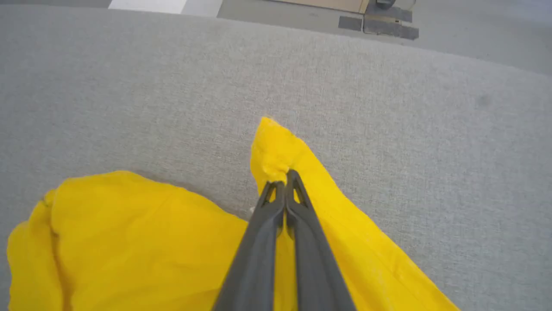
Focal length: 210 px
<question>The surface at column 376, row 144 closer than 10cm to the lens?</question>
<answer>No</answer>
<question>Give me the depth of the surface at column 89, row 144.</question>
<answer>Close to 19.3cm.</answer>
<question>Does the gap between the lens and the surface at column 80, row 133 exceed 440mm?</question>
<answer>No</answer>
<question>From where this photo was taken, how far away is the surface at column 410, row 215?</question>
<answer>About 17.1cm.</answer>
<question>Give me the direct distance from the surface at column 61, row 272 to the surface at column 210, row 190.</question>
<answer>Estimated: 10.9cm.</answer>
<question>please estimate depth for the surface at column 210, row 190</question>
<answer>Depth: 17.8cm.</answer>
